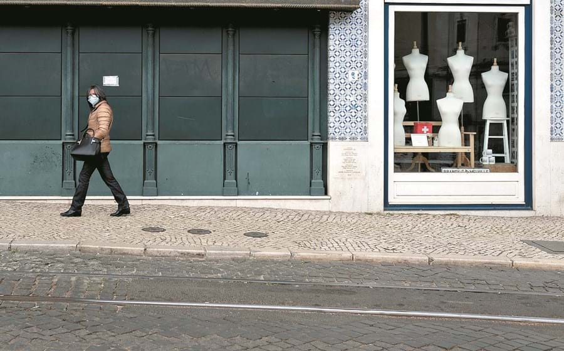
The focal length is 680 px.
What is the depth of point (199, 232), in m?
9.383
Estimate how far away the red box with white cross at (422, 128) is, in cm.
1264.1
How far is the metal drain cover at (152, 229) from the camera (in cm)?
943.0
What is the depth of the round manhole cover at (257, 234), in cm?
935.5
